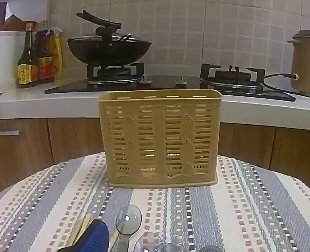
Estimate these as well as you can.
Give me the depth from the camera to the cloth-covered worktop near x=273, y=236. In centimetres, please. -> Around 25.2 centimetres.
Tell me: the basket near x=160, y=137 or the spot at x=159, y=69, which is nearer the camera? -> The basket near x=160, y=137.
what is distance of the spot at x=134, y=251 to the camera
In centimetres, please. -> Estimated at 25.6 centimetres.
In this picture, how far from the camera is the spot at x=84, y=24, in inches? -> 43.9 inches or so.
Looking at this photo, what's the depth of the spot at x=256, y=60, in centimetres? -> I'd say 101.8 centimetres.
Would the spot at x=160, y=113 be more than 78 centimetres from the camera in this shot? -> No
